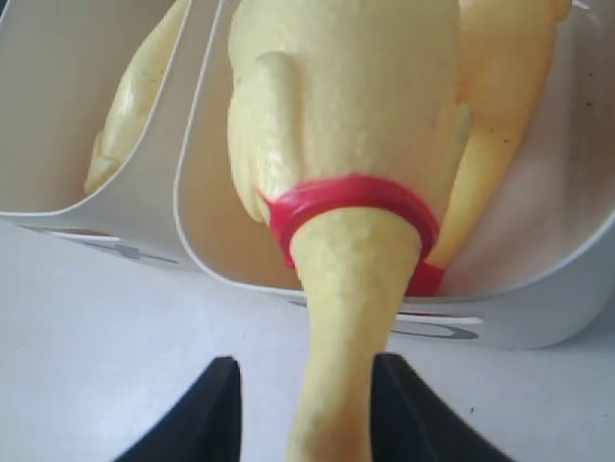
Input: You're looking through the wrist camera. How would you move to aim straight at the yellow rubber chicken seen at (348, 130)? Round it. Write numbers in words.
Output: one centimetre to the right, five centimetres up
Input: how far is the yellow rubber chicken seen at (348, 130) in front of gripper along the direction its pointing
Round it. Write numbers in words.
Output: seven centimetres
